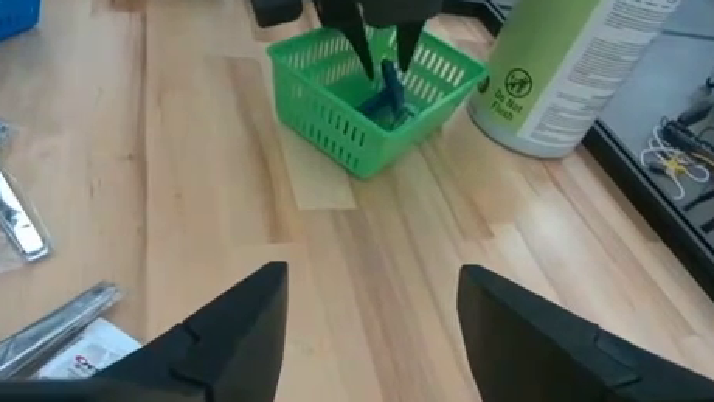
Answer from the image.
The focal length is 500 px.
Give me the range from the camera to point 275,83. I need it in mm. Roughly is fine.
It's about 356 millimeters away.
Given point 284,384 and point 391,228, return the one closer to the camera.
Point 284,384 is closer to the camera.
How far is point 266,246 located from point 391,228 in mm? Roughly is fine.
Roughly 87 millimeters.
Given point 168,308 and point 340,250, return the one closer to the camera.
Point 168,308 is closest.
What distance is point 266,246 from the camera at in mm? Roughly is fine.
Roughly 299 millimeters.
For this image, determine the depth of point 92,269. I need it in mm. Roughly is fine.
That's 258 millimeters.
